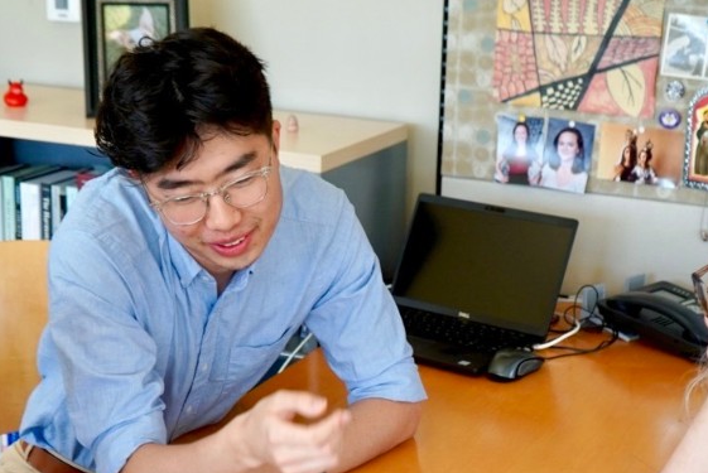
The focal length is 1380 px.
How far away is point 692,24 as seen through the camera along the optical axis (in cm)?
247

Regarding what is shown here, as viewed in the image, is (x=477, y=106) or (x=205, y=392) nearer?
(x=205, y=392)

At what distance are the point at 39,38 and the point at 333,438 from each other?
1.85 m

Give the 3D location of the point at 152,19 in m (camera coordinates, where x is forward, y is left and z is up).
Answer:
(2.77, 0.40, 0.43)

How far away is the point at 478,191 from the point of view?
2688 mm

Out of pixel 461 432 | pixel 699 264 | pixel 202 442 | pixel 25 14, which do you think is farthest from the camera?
pixel 25 14

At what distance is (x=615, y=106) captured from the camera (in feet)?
8.36

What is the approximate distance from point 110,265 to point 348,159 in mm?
822

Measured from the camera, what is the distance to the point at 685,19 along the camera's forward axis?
247cm

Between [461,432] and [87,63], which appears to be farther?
[87,63]

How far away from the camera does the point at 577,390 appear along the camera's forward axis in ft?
6.92

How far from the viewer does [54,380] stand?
6.05 ft

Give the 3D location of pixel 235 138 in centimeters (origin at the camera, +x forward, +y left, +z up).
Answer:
(169, 14, 12)

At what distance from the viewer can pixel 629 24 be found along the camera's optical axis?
8.25ft

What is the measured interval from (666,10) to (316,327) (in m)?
0.95

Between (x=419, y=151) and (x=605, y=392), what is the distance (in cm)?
79

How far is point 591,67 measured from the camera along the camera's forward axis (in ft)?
8.38

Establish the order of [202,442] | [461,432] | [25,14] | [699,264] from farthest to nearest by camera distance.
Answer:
[25,14], [699,264], [461,432], [202,442]

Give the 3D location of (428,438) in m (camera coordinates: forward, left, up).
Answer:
(1.89, -0.10, -0.28)

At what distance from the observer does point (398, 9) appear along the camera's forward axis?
8.86 ft

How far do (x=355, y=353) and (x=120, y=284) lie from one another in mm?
351

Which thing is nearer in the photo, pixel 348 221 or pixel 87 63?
pixel 348 221

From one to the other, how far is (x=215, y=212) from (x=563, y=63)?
42.7 inches
